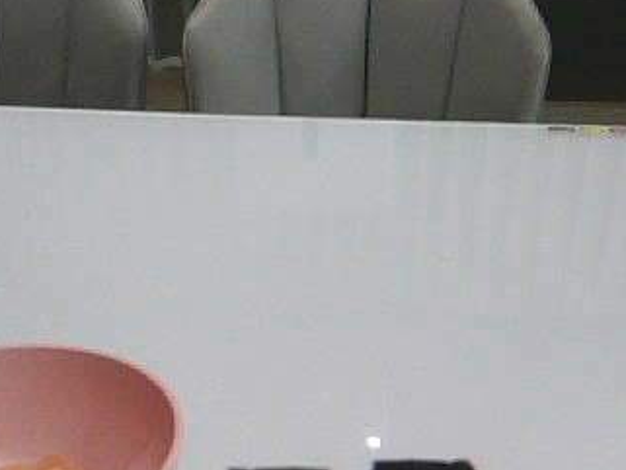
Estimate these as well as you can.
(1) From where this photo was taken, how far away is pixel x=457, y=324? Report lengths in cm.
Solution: 54.7 cm.
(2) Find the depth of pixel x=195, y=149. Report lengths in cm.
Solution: 82.9 cm.
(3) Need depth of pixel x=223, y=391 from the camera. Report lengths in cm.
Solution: 47.7 cm.
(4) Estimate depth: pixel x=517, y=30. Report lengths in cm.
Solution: 122.7 cm.
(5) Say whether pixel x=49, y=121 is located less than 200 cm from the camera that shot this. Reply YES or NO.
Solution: YES.
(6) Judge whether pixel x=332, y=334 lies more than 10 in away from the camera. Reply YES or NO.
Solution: YES.
